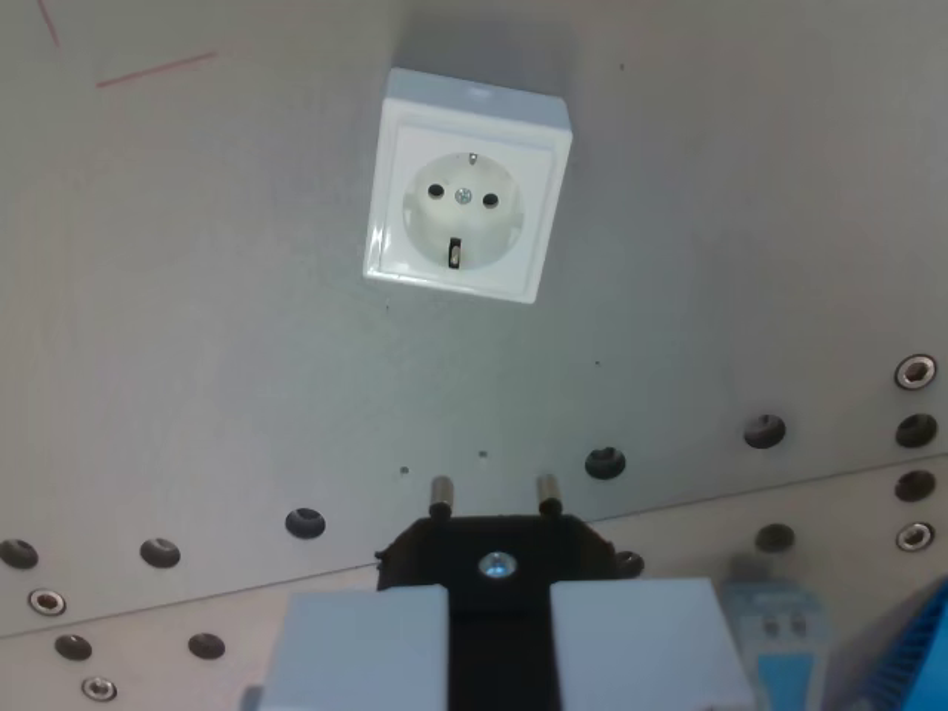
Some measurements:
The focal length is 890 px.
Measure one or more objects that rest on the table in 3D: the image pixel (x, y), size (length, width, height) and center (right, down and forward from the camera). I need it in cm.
- white power socket: [468, 175]; [6.1, 6.0, 5.2]; [-0.3, -6.2, 31.4] cm

